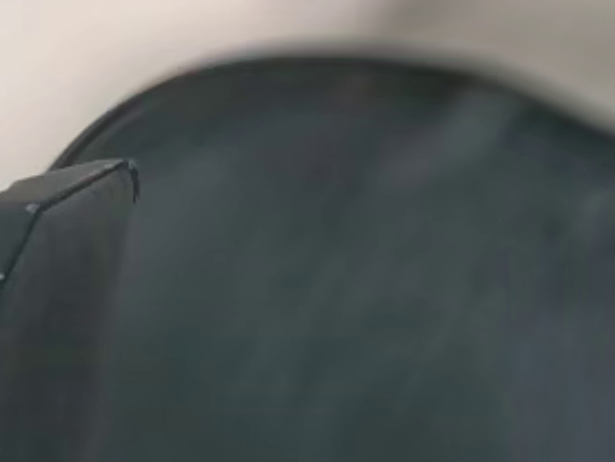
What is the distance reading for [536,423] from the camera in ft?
0.685

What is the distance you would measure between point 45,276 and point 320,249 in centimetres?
17.3

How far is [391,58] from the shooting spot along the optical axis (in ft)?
0.996

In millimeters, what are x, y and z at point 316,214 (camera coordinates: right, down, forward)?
(3, -5, 257)

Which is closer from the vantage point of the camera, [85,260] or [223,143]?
[85,260]

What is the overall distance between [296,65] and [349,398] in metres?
0.133

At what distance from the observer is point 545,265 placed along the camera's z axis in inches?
9.47

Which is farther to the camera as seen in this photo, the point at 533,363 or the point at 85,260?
the point at 533,363

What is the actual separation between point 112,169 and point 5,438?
37 millimetres

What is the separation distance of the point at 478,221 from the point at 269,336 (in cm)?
7.0

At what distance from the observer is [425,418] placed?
8.31 inches

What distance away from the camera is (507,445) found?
0.205 m

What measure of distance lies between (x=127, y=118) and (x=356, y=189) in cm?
8.3

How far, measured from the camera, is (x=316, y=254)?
248mm

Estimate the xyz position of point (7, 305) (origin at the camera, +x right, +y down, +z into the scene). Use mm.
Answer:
(-23, 6, 70)

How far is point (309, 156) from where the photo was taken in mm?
274

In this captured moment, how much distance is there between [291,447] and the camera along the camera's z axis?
0.209 metres

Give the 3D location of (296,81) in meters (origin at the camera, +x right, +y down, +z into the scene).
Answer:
(-0.004, -0.052, 0.298)

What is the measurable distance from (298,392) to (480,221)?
75mm

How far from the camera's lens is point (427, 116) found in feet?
0.925
